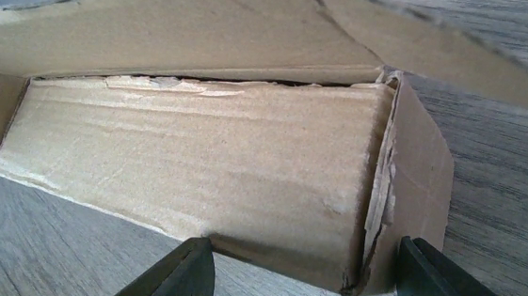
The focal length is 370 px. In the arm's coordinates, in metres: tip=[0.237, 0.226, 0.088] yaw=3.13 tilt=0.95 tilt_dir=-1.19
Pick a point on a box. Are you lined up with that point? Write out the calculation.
Box: pixel (318, 161)
Where the gripper would land, going straight down: (305, 260)
Offset right in the image ≈ 0.010 m
Offset up in the image ≈ 0.022 m
Image right, in the arm's axes = (cos(yaw), sin(yaw)) = (cos(3.13), sin(3.13)) = (-1.000, 0.012)
Image up, in the arm's axes = (-sin(yaw), cos(yaw)) = (-0.012, -1.000)
Move = offset right × image right + offset up × image up = 0.010 × (-1.000, 0.012) + 0.022 × (-0.012, -1.000) = (-0.010, -0.022) m
Target = tip + move = (0.237, 0.226) + (-0.010, -0.022) = (0.227, 0.204) m
Length of the move = √((-0.010)² + (-0.022)²) = 0.024 m
Lined up (within 0.02 m)? 0.024 ≥ 0.02, so no
